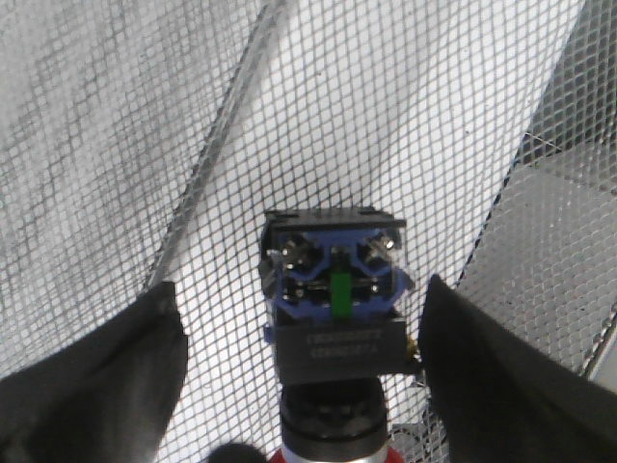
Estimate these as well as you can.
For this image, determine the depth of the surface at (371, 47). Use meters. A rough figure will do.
0.22 meters

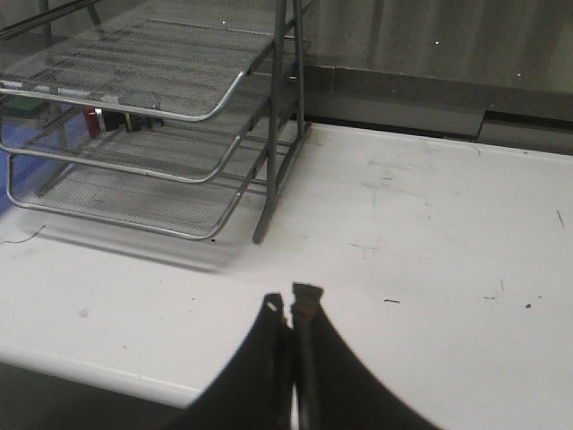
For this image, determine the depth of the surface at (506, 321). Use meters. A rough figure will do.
0.41 meters

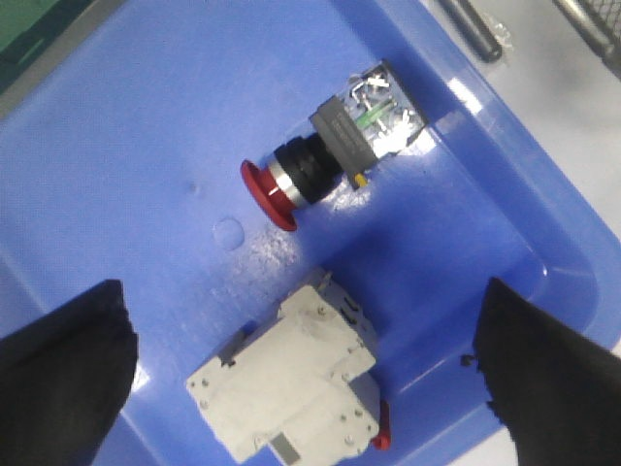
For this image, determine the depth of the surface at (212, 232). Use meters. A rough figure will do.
0.24 meters

